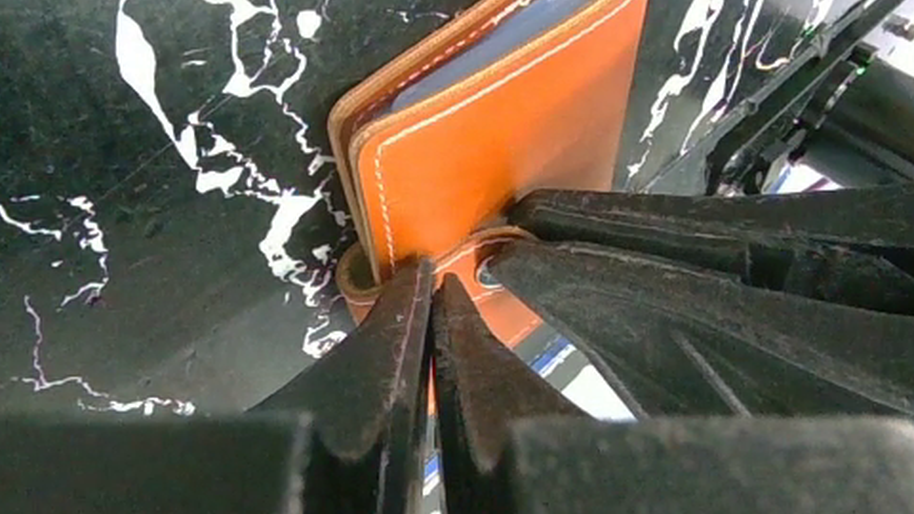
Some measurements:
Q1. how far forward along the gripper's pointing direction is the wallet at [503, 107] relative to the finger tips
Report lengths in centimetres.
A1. 1.4 centimetres

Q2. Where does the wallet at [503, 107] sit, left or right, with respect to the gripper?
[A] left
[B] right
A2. [B]

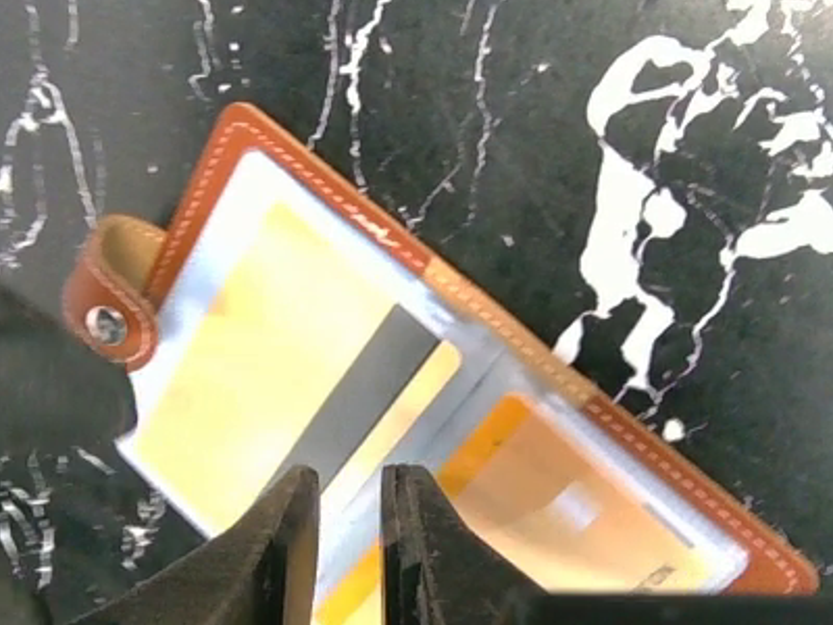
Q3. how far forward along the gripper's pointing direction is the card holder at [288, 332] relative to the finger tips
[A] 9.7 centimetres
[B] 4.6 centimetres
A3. [B]

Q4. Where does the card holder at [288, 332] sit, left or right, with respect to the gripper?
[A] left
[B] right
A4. [A]

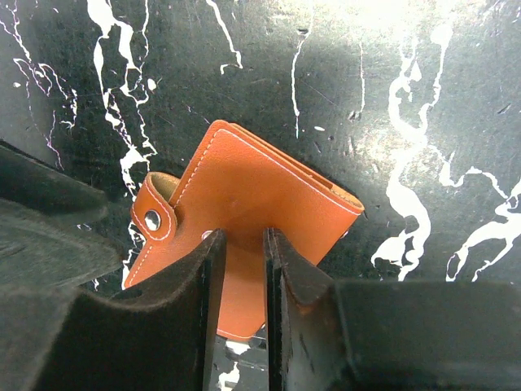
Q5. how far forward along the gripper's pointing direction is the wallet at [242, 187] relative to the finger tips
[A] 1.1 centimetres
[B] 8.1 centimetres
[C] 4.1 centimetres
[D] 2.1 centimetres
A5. [A]

